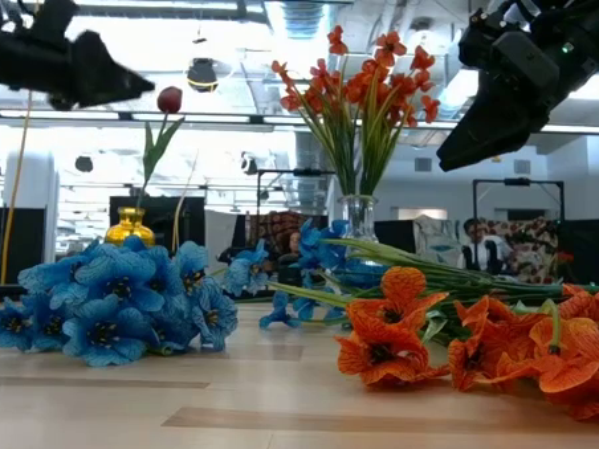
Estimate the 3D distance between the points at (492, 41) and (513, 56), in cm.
2.1
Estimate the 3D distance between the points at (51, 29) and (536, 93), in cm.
49.1
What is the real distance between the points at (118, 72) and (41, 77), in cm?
7.8
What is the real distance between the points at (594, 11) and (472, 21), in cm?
9.7
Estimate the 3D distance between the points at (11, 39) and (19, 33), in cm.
1.0
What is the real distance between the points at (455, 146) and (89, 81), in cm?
36.8
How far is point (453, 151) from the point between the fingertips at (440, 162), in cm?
3.5
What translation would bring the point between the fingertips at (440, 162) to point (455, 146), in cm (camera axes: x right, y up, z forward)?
0.3, 0.8, -3.6
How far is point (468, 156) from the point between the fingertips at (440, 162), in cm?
3.9
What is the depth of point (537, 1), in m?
0.394
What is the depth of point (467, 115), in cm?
38.0
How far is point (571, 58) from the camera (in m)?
0.369
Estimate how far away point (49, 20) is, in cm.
47.0
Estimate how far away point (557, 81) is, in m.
0.313
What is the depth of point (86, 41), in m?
0.435
